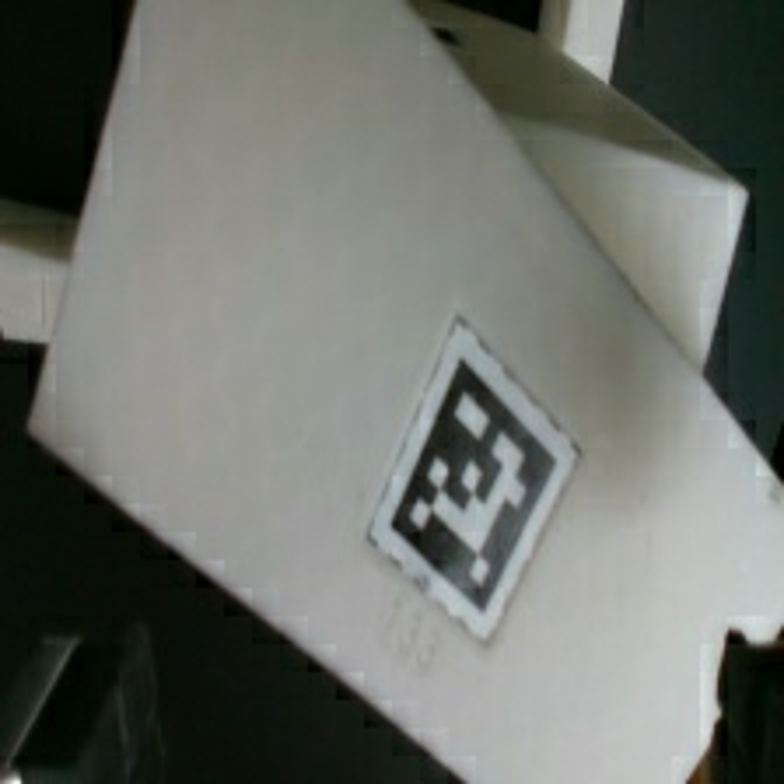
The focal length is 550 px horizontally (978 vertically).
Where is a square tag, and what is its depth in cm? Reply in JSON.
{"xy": [481, 470], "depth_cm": 8.7}
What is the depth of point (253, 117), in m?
0.073
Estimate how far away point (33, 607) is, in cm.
27.5
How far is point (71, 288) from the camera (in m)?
0.076
